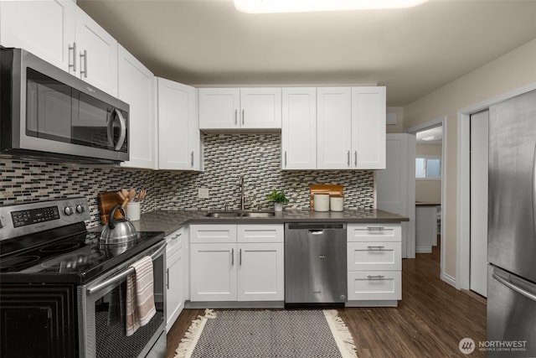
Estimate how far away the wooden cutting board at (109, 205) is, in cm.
225.0
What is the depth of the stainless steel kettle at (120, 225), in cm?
153.7
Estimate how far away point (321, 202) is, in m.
3.07
